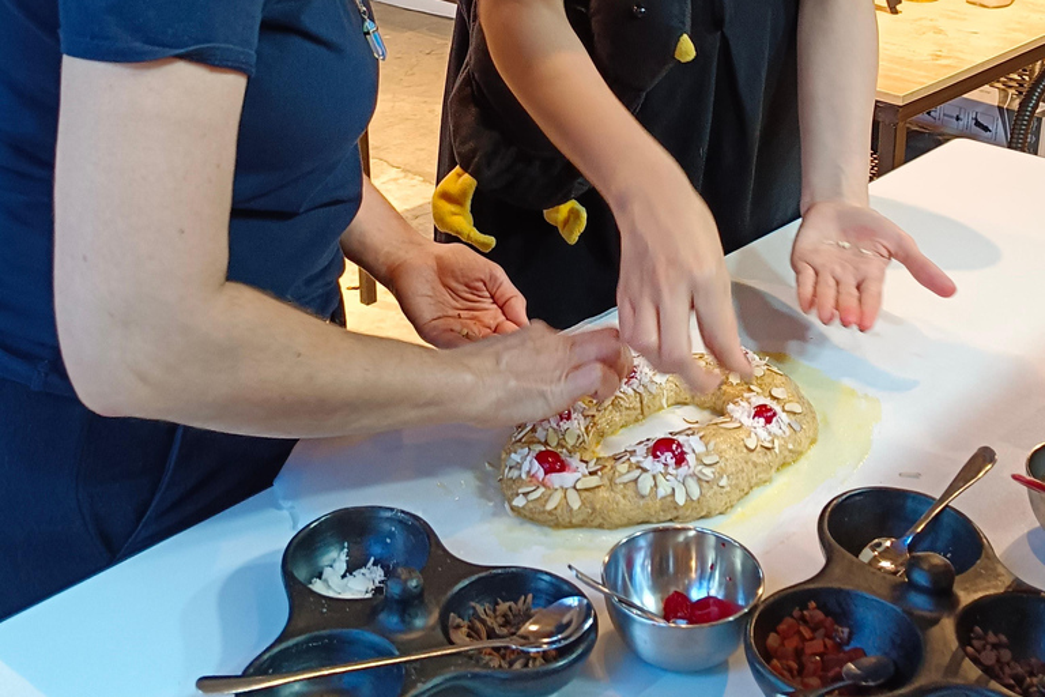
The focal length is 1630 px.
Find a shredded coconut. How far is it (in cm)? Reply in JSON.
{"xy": [347, 580], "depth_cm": 125.0}
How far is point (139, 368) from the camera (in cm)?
107.6
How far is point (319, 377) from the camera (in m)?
1.169
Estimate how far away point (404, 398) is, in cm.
122.2
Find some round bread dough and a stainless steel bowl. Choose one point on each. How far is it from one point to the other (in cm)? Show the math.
Round bread dough: at (656, 462), depth ≈ 137.3 cm
Stainless steel bowl: at (686, 575), depth ≈ 124.7 cm
Gap in the image plane ≈ 7.8 cm
Depth gap = 137.3 - 124.7 = 12.6 cm
Distance = sqrt(gap in the image plane^2 + depth gap^2) = sqrt(7.8^2 + 12.6^2) = 14.8 cm
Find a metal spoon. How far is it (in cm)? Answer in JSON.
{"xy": [900, 546], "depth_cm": 123.2}
